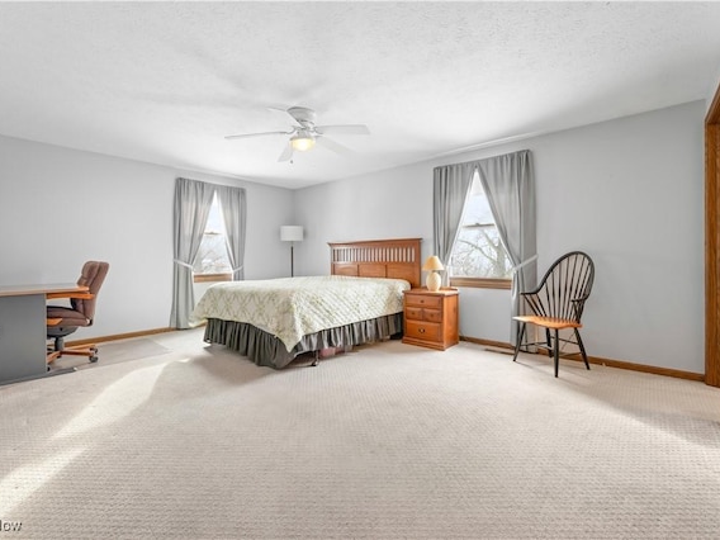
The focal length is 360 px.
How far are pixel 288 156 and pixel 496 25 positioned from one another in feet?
7.25

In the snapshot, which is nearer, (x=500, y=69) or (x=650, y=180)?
(x=500, y=69)

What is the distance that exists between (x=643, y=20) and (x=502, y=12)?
34.6 inches

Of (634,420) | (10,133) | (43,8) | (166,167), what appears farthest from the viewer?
(166,167)

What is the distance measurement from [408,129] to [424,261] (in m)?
1.87

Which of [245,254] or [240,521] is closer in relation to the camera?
[240,521]

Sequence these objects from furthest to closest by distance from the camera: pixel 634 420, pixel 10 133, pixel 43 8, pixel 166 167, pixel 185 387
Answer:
pixel 166 167
pixel 10 133
pixel 185 387
pixel 634 420
pixel 43 8

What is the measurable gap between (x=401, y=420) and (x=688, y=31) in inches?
120

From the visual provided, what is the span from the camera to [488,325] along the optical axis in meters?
4.56

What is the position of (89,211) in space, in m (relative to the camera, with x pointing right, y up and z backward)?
(-3.44, 0.75, -4.59)

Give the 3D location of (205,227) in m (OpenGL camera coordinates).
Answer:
(-2.46, 0.68, -5.77)

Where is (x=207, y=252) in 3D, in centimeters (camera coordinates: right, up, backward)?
(-248, 28, -587)

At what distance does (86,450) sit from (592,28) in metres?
3.87

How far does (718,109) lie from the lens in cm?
276

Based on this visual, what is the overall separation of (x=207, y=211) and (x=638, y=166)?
5.50 m

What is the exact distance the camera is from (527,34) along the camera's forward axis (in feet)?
7.46

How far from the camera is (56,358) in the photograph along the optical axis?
12.4ft

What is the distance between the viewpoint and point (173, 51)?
2380mm

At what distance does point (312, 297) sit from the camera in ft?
12.2

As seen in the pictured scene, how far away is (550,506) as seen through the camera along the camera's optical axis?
1.58 meters

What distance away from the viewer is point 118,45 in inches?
91.4

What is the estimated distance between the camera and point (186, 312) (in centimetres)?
544

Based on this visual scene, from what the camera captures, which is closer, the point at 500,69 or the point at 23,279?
the point at 500,69
